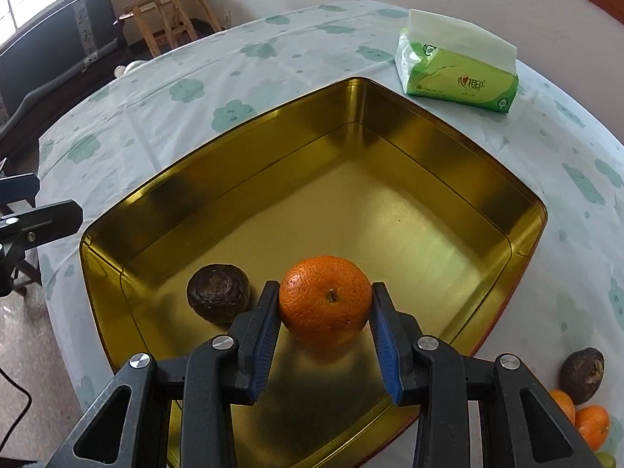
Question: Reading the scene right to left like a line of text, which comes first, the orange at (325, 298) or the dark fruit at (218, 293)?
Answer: the orange

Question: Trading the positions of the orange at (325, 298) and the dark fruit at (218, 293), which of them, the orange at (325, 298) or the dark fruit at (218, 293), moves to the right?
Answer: the dark fruit

